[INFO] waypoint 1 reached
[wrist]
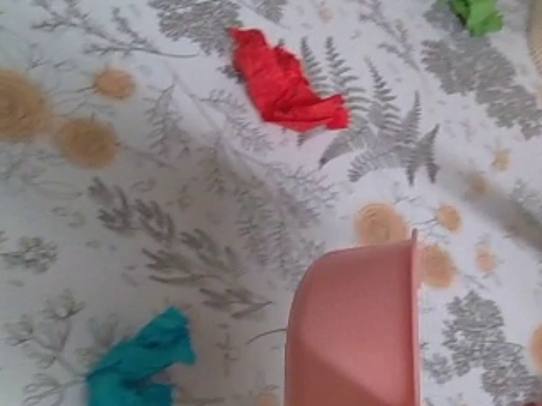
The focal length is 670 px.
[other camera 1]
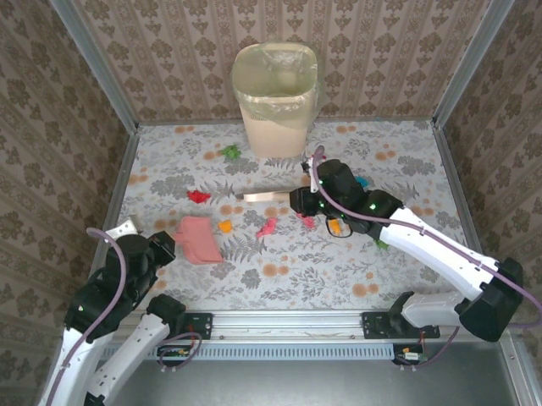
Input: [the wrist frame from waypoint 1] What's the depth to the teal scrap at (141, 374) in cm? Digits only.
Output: 28.9
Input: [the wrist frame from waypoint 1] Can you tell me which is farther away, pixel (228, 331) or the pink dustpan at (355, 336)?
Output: pixel (228, 331)
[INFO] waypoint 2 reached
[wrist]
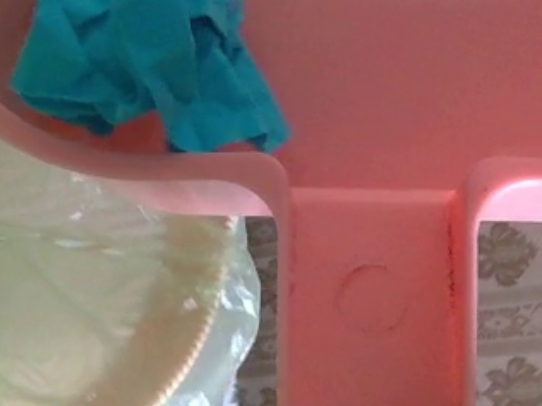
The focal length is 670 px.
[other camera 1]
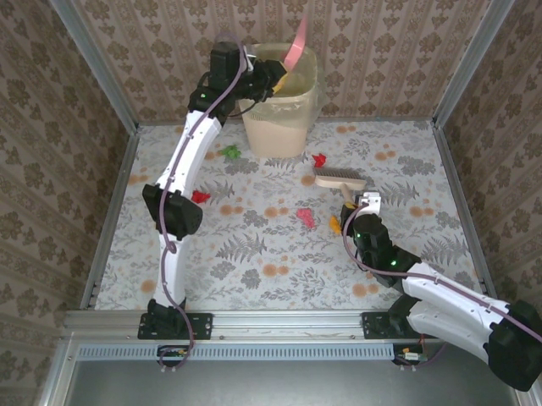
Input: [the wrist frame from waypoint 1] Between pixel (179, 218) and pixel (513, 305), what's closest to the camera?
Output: pixel (179, 218)
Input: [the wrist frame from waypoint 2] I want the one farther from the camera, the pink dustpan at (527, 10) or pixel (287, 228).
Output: pink dustpan at (527, 10)
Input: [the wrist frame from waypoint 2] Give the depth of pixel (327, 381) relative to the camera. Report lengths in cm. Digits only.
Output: 8.0
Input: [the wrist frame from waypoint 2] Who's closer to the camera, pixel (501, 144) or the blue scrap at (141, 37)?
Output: blue scrap at (141, 37)
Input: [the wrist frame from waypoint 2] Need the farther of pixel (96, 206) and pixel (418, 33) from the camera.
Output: pixel (96, 206)
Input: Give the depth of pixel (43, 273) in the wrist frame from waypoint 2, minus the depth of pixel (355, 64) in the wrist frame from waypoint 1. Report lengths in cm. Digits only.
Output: -26.4
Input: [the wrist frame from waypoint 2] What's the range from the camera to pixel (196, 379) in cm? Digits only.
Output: 18.0
